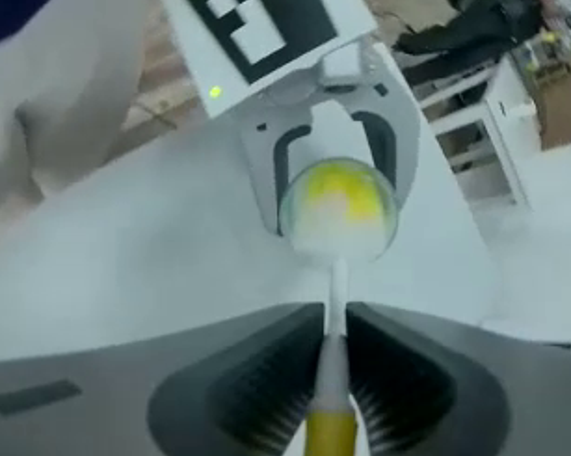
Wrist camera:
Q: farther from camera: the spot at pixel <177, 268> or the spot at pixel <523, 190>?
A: the spot at pixel <523, 190>
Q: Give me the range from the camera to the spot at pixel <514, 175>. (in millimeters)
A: 897 mm
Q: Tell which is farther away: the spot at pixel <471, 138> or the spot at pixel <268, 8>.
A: the spot at pixel <471, 138>
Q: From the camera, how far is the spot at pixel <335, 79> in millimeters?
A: 124 mm
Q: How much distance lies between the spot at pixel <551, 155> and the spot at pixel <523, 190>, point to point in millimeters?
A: 542 mm
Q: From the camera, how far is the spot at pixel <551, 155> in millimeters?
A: 1092 mm
